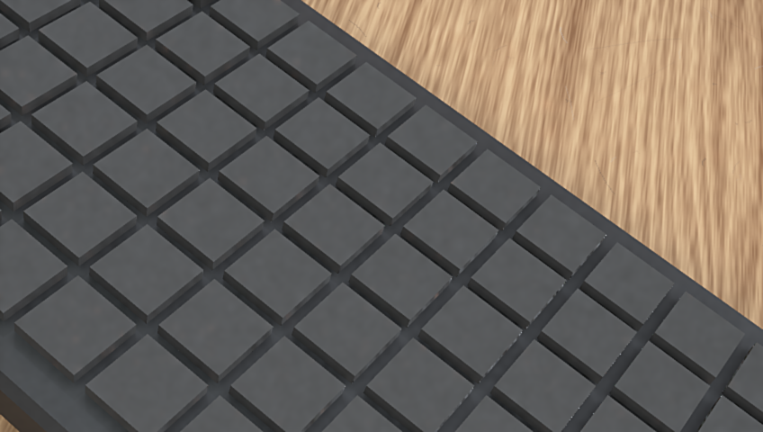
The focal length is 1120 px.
- the spot at pixel column 677, row 426 depth estimate: 23.3 cm.
- estimated depth of the spot at pixel column 646, row 131: 31.4 cm.
- the spot at pixel column 445, row 261 depth estimate: 24.7 cm.
- camera range to the spot at pixel column 406, row 340: 23.4 cm.
